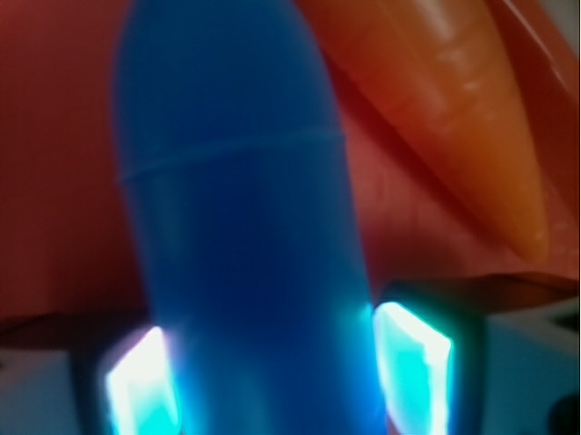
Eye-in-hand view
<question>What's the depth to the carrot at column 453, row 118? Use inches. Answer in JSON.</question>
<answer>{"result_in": 2.2}</answer>
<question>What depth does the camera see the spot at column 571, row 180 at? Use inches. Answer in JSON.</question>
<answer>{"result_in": 2.8}</answer>
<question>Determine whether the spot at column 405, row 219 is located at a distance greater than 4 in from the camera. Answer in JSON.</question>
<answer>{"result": false}</answer>
